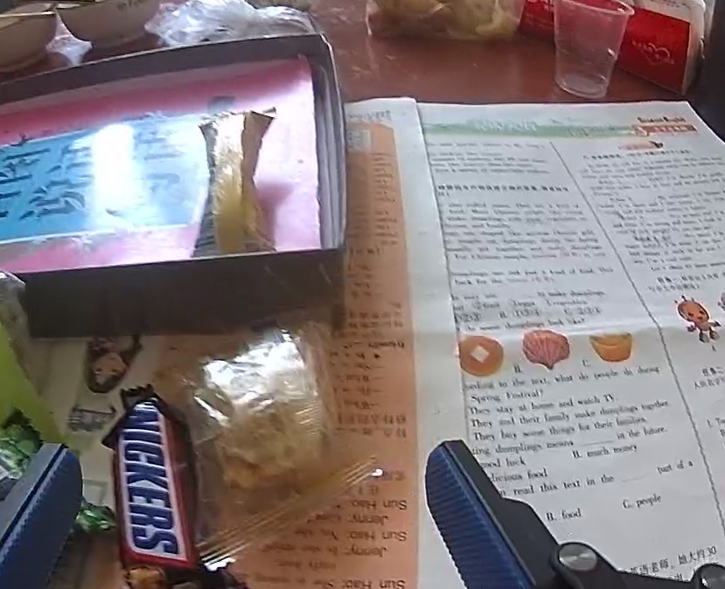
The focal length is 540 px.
(1) Which of these is closer to the viewer: the Snickers at 155,499 or point 669,346?
Solution: The Snickers at 155,499.
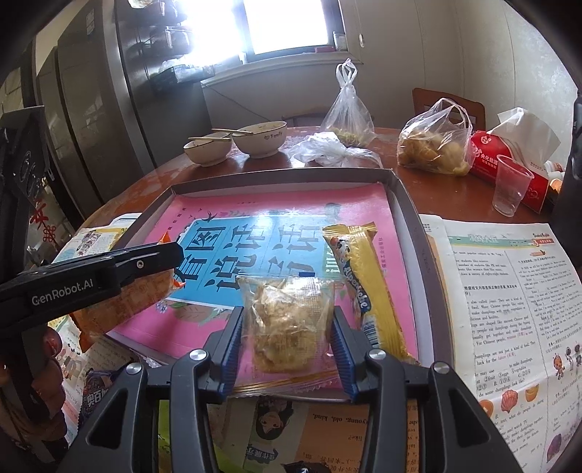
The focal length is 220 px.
(2) Which of these is closer to the viewer: point 375,386 or the yellow snack bar at 367,287?
Solution: Point 375,386.
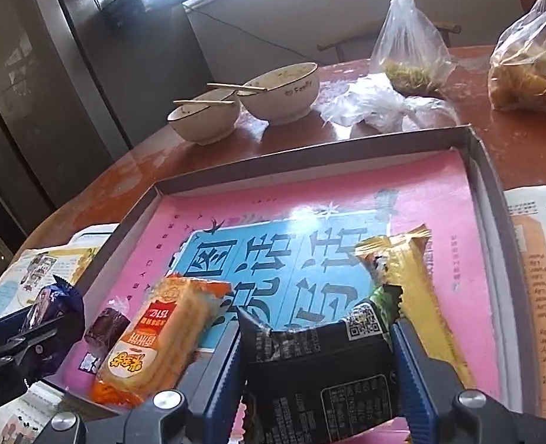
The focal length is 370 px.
(3) Which of these is closer to the viewer: the crumpled black snack packet at 319,383 or point 358,171?
Solution: The crumpled black snack packet at 319,383.
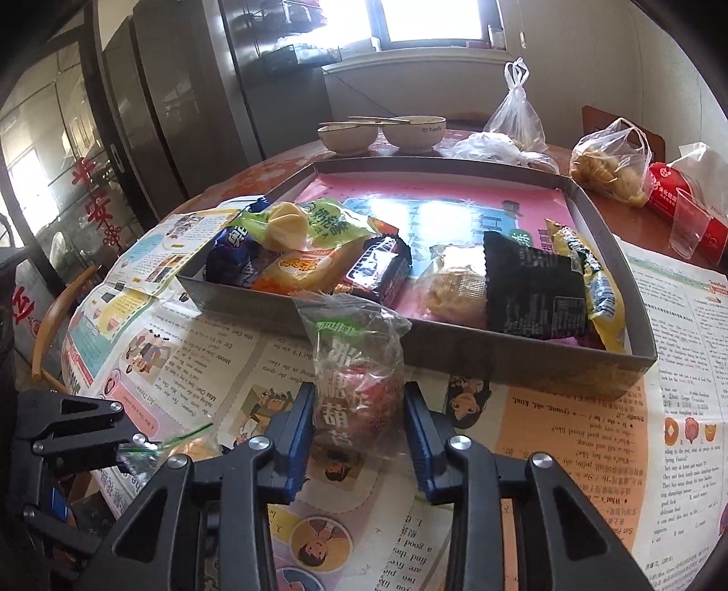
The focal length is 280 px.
(4) Which of these is closer to the viewer: point 485,207 or the grey tray at 523,353?
Solution: The grey tray at 523,353.
